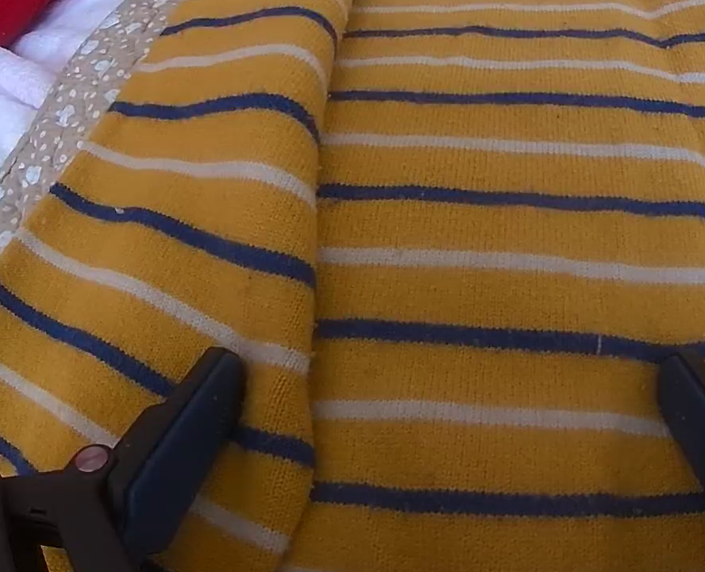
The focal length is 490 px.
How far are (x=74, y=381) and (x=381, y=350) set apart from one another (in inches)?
3.06

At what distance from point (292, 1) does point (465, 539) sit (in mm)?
173

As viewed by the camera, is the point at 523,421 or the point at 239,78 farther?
the point at 239,78

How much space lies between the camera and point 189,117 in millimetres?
142

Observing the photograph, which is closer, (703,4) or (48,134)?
(703,4)

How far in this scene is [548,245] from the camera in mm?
111

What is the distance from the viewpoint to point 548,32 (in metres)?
0.15

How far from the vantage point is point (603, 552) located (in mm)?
75

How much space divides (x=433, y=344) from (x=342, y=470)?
3.4cm

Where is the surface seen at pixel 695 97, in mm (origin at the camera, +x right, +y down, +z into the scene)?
(111, -59, 122)

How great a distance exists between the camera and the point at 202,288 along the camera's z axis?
0.11 meters

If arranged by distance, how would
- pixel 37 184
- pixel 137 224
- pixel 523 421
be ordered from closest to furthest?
pixel 523 421, pixel 137 224, pixel 37 184

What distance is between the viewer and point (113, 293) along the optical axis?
0.12 metres

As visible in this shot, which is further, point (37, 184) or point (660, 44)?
point (37, 184)

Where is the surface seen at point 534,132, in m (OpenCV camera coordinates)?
(0.052, -0.044, 0.129)

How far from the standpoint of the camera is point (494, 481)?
0.09 m

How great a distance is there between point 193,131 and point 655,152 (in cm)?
13.8

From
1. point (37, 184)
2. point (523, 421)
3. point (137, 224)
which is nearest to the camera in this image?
point (523, 421)

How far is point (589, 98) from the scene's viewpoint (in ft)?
0.43

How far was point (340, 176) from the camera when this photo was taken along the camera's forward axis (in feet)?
0.44

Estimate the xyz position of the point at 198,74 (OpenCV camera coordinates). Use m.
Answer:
(-0.055, -0.068, 0.150)

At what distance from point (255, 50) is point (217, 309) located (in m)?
0.09

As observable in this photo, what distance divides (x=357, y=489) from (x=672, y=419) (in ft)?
0.21
